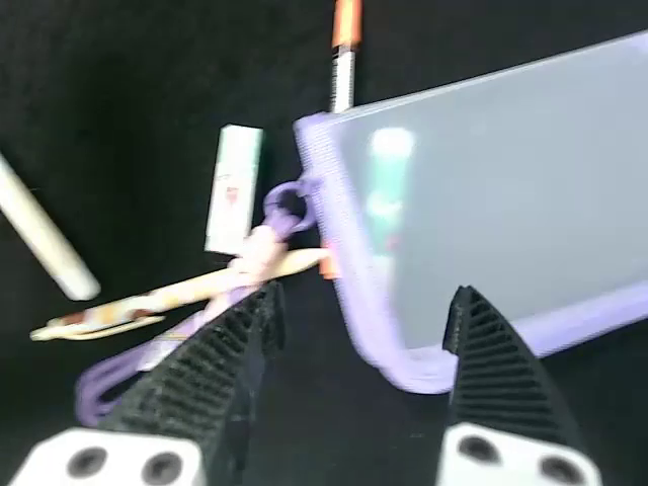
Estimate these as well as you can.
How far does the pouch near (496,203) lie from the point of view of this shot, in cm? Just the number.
22.2
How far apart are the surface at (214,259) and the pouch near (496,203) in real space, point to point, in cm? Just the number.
14.1
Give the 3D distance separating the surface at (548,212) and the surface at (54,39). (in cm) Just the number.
26.0
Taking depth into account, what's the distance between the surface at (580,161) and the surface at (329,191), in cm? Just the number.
12.1
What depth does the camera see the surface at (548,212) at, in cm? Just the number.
22.1
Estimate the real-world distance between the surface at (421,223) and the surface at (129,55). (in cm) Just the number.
16.9
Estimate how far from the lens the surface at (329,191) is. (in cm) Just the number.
22.1
